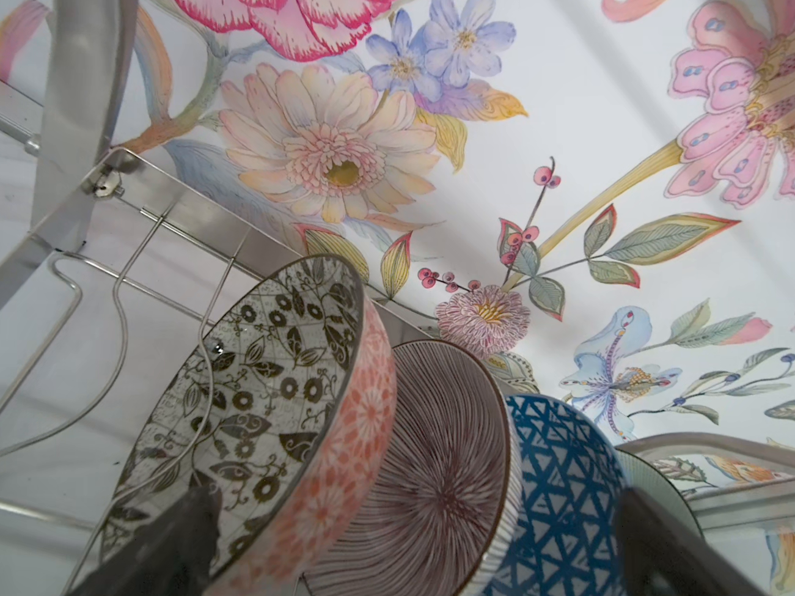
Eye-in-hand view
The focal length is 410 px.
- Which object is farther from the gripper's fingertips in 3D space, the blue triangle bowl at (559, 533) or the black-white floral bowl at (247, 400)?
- The blue triangle bowl.
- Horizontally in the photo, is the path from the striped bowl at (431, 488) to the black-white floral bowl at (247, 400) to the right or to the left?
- Left.
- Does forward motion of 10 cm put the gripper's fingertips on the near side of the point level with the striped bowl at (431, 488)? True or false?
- False.
